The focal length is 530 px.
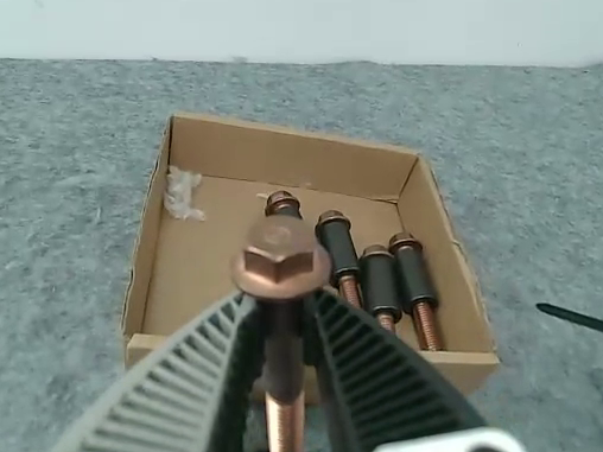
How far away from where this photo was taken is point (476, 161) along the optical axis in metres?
0.41

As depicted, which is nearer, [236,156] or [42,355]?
[42,355]

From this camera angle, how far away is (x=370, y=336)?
4.06 inches

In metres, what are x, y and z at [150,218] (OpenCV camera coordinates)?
(-0.072, -0.003, 0.261)

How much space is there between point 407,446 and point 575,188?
0.39 meters

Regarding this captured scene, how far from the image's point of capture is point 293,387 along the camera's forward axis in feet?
0.44

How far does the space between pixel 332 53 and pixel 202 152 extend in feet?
0.77

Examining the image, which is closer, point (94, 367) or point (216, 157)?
point (94, 367)

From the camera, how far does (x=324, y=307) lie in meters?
0.11

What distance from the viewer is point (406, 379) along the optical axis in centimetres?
9.2

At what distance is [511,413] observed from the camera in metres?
0.26

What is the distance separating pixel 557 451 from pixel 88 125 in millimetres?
326

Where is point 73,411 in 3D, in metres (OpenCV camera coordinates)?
(-0.089, 0.073, 0.218)

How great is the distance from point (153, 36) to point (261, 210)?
7.93 inches

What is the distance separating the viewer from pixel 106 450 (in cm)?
7.9

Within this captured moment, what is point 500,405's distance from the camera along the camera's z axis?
25.7 centimetres

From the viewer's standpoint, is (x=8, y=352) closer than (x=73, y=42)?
Yes

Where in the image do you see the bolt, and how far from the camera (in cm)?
[283, 267], 10.9 cm
